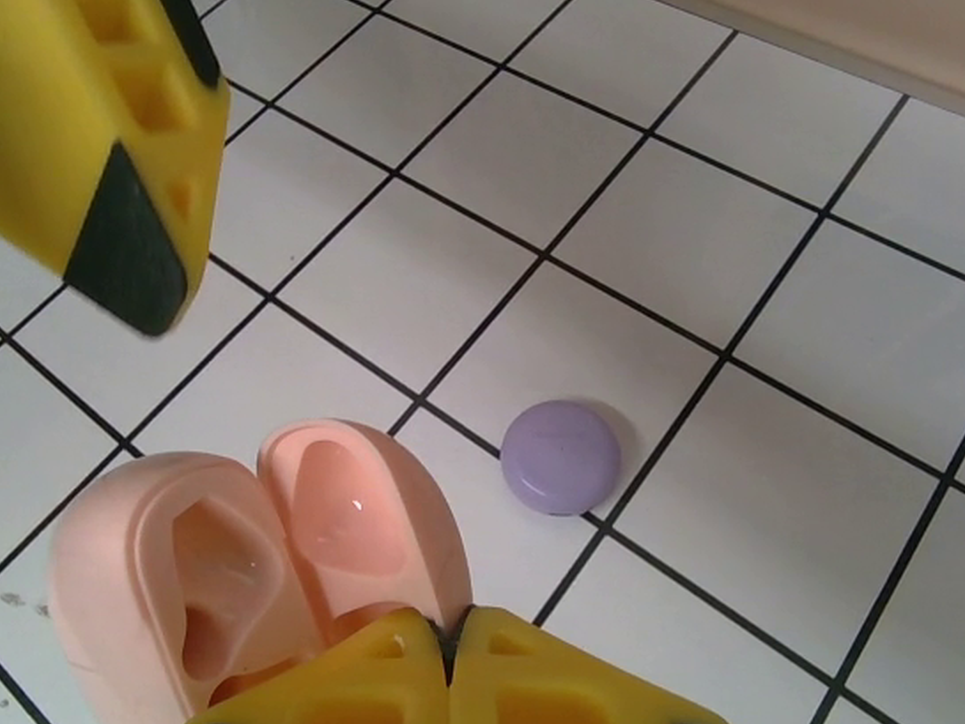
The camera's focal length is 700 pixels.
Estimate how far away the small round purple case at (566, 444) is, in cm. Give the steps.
True span ~ 4.9 cm
Edge pixels: (566, 399), (566, 516)
Span in the image = 516 - 399 = 117 px
Depth = focal length * true span / span in the image = 700 * 4.9 / 117 = 29.3 cm
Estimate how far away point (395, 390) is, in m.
0.327
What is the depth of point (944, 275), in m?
0.326
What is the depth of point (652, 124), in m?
0.384
